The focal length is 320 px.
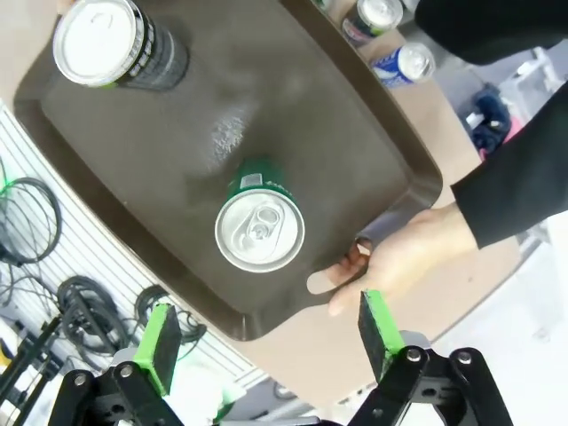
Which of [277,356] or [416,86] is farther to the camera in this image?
[277,356]

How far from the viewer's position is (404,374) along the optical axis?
8.6 cm

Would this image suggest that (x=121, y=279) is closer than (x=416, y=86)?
No

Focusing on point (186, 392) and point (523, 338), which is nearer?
point (186, 392)

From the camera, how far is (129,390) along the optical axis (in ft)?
0.26

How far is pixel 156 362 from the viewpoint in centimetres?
9.9

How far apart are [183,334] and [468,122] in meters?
1.41

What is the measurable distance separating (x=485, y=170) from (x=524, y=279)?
1844 millimetres

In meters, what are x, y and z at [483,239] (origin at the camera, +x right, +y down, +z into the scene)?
(0.187, 0.017, 0.264)

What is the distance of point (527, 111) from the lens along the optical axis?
4.215 ft

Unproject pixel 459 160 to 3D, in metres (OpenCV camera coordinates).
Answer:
(0.312, -0.109, 0.511)

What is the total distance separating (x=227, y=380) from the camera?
0.80 metres

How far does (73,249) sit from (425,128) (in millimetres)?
802

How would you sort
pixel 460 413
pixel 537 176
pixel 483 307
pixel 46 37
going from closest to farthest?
pixel 460 413, pixel 537 176, pixel 46 37, pixel 483 307

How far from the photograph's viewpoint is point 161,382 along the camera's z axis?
0.322ft

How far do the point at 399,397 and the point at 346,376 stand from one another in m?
0.65

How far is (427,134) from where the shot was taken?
0.49 m

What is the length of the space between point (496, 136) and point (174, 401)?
1569 millimetres

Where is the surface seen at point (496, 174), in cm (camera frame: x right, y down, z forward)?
(19.2, -4.2, 24.6)

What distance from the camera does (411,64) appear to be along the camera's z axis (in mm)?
336

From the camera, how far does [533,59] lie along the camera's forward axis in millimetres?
1209

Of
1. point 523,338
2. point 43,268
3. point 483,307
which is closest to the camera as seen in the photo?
point 43,268

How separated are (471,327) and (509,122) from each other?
3.770 feet
